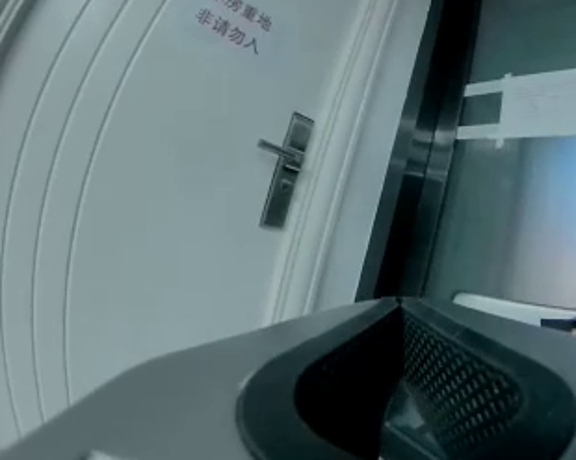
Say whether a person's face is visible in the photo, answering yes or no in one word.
No
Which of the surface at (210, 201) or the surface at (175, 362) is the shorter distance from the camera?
The surface at (175, 362).
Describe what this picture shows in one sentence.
A tilted view shows a pale door with a metal handle and red Chinese lettering, beside a dark-framed glass panel, with a grey surface holding a dark, textured opening in the foreground.
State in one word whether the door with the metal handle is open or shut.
Shut
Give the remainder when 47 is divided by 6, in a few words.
The remainder is 5.
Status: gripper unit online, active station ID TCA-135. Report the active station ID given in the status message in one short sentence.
The active station ID is TCA-135.
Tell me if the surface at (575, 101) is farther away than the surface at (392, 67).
No.
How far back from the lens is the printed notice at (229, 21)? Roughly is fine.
64 cm.
